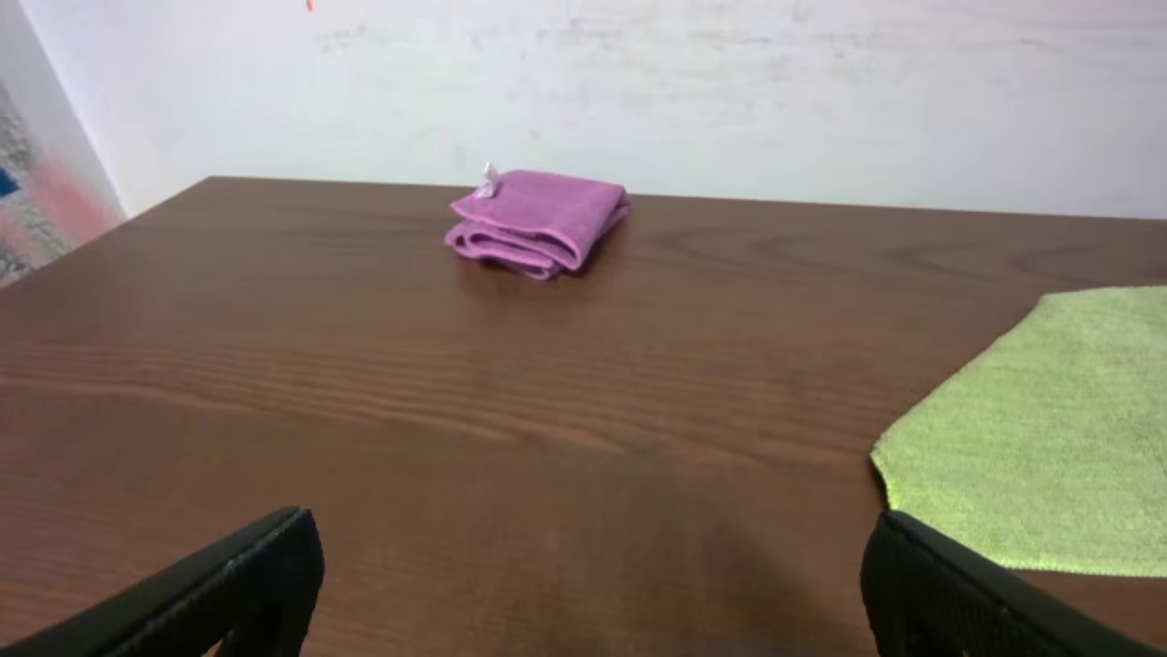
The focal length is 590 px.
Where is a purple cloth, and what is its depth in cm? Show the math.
Position in the image: (533, 229)
Endpoints: (455, 210), (603, 236)
Span in pixels = √((603 − 455)² + (236 − 210)²) = 150 px
True span ≈ 12.0 cm
Distance = focal length × true span ÷ span in pixels = 590 × 12.0 ÷ 150 = 47.2 cm
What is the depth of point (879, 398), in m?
0.35
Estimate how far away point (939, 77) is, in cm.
52.9
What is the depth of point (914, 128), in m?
0.56
